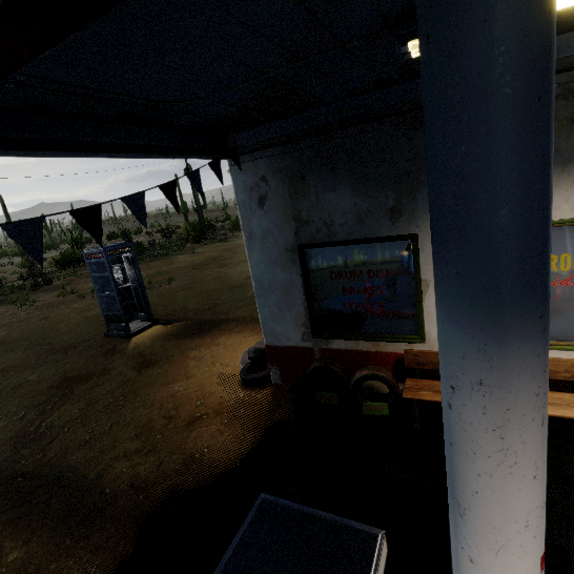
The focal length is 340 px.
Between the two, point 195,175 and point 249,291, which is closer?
point 195,175

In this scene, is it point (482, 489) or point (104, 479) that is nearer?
point (482, 489)

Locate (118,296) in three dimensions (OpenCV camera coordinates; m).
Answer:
(-4.89, 0.27, 9.64)

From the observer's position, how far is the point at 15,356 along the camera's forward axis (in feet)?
32.3

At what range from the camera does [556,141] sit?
3548 mm

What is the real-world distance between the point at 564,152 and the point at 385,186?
72.0 inches

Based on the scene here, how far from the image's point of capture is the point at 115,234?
66.9m

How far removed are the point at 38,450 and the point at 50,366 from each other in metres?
3.99

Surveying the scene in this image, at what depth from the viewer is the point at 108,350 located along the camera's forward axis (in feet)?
30.3

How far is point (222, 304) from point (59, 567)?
8.54 metres

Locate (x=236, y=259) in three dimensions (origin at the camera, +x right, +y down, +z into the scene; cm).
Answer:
(-317, -174, 2059)

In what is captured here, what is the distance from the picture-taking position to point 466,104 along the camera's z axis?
29.8 inches

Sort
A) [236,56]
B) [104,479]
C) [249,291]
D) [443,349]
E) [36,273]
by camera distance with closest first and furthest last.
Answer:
[443,349] → [236,56] → [104,479] → [249,291] → [36,273]

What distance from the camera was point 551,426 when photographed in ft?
13.5

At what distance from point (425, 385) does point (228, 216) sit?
75.0 metres

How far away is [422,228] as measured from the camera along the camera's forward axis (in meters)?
4.38

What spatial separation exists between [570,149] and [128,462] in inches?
264

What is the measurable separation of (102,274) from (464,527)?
410 inches

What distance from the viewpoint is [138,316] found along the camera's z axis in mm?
11053

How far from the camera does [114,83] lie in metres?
2.37

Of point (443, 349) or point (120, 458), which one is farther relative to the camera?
point (120, 458)

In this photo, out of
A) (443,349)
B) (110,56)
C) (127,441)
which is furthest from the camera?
(127,441)

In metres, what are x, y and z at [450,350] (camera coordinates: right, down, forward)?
(0.47, 0.18, 0.98)
